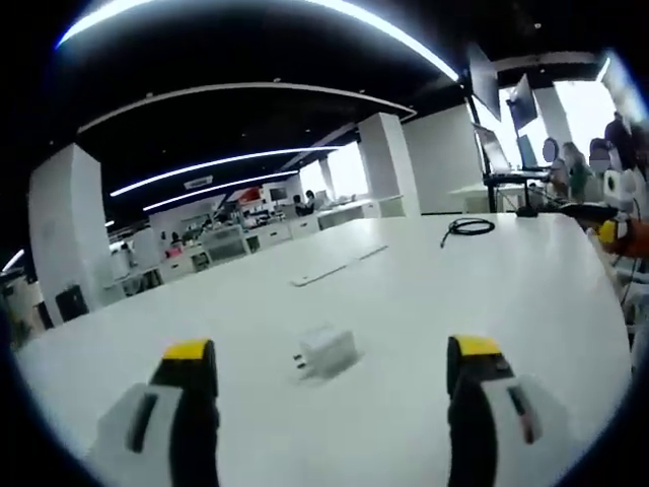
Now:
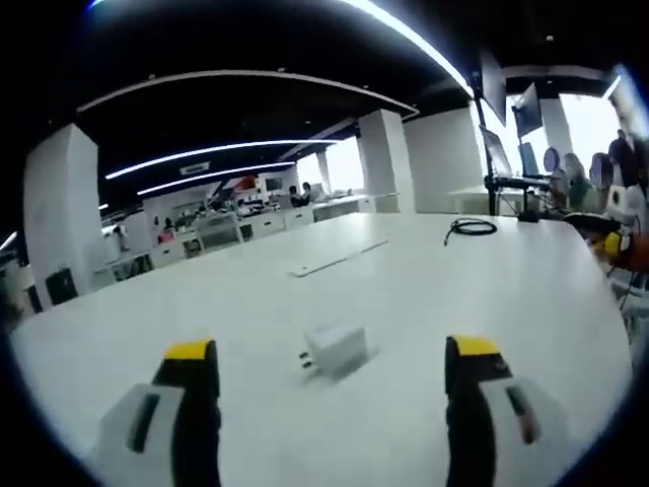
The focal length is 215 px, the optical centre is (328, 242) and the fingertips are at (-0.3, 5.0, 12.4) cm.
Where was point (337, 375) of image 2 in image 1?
[328, 375]
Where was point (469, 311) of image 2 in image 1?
[468, 312]
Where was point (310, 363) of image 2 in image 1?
[304, 364]
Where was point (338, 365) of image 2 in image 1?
[329, 366]
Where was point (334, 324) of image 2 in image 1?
[325, 327]
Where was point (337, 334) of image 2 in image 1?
[327, 336]
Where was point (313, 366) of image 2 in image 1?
[307, 367]
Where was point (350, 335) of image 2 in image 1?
[339, 337]
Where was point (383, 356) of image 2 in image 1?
[376, 357]
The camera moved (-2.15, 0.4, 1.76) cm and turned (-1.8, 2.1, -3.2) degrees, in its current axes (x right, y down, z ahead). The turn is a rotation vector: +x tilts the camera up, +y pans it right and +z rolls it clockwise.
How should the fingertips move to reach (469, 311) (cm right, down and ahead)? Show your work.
Same point in image 1: (468, 312)
Lens distortion: too large to triangulate
Depth by eye ≈ 21.0 cm
Right of the camera ≈ 17.2 cm
Down from the camera ≈ 8.5 cm
Offset = (right, down, depth) - fingertips = (17.2, 8.5, 21.0) - (-0.3, 5.0, 12.4) = (17.5, 3.5, 8.6) cm
If I closed now, would that point be between the fingertips? no
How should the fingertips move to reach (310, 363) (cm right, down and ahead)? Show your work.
Same point in image 1: (304, 364)
Lens distortion: too large to triangulate
Depth by eye ≈ 17.2 cm
Right of the camera ≈ -1.6 cm
Down from the camera ≈ 11.0 cm
Offset = (right, down, depth) - fingertips = (-1.6, 11.0, 17.2) - (-0.3, 5.0, 12.4) = (-1.3, 6.0, 4.8) cm
If I closed now, would that point be between the fingertips? no
